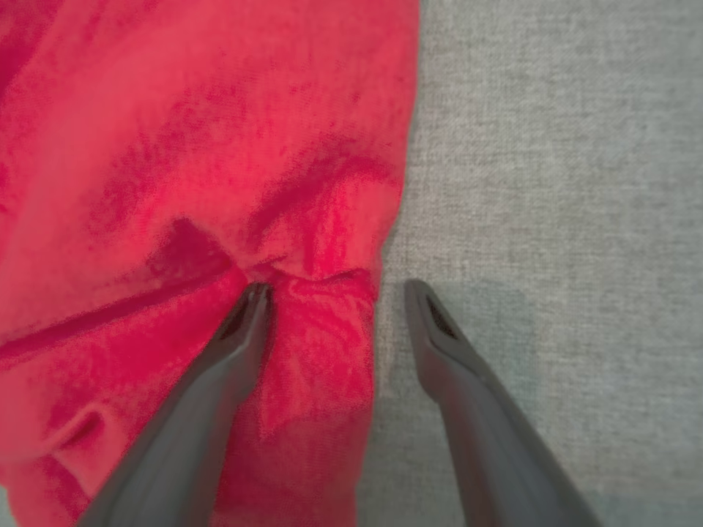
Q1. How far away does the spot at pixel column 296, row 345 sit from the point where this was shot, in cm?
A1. About 10.0 cm.

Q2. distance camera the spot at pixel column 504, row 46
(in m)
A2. Close to 0.106 m.

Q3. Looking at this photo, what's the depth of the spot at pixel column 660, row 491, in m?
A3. Depth: 0.090 m.

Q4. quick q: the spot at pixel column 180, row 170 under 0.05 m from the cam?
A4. No.

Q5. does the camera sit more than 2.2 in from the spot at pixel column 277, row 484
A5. Yes.

